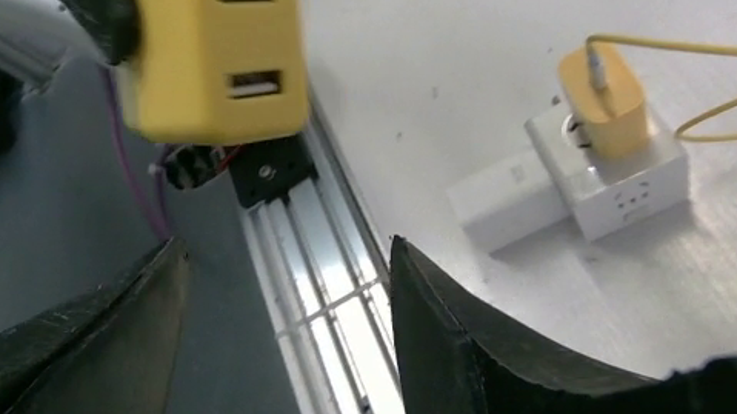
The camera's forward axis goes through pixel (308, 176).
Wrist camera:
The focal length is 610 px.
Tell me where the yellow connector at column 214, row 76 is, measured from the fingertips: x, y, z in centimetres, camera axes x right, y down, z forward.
(-1.2, -3.8, -3.4)
